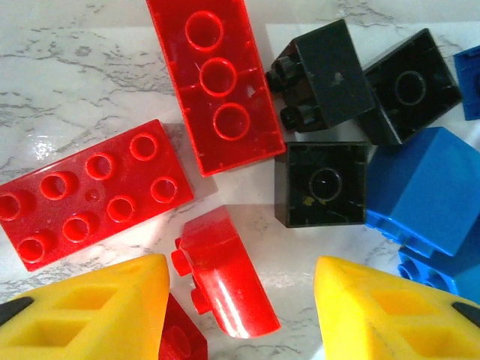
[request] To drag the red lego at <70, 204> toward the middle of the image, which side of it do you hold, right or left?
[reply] right
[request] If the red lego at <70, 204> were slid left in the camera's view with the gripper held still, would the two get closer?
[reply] no
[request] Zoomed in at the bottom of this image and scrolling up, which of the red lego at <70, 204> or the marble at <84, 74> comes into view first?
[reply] the red lego
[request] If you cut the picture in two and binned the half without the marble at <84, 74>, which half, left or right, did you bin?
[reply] right
